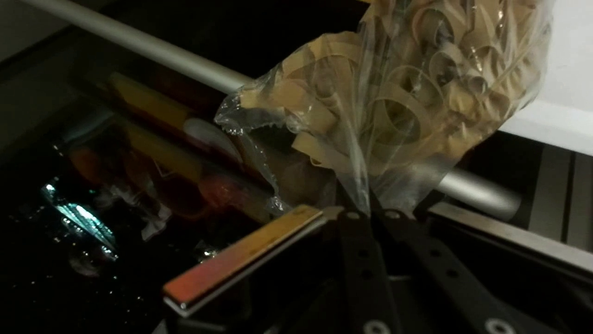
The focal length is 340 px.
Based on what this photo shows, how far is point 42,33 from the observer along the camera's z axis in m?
0.75

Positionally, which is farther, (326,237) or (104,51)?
(104,51)

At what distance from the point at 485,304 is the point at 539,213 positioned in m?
0.33

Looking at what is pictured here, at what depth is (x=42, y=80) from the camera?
0.78 m

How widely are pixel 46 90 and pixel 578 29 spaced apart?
37.75 inches

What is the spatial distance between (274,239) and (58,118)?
933mm

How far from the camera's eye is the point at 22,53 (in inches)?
28.59

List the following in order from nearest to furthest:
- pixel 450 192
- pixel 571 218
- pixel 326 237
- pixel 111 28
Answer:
pixel 326 237 < pixel 571 218 < pixel 450 192 < pixel 111 28

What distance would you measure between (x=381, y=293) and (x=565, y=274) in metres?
0.06

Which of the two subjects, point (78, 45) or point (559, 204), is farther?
point (78, 45)

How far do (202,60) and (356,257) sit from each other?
497 millimetres

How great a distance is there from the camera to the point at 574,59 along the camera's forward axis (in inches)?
10.72

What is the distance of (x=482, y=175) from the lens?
1.339ft

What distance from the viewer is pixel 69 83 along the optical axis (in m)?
0.83

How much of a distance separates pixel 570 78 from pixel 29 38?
93.7 cm

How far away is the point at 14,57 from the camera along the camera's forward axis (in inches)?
28.28

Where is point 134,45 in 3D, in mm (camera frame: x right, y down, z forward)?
(-273, -206, 576)

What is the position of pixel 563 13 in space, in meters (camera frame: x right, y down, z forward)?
(0.202, -0.116, 0.257)

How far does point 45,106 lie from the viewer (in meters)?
0.80

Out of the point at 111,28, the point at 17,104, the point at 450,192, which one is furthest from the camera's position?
the point at 17,104

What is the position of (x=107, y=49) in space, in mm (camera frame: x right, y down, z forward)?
(-486, -303, 879)

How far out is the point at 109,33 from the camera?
596mm

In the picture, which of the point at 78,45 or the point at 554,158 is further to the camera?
the point at 78,45
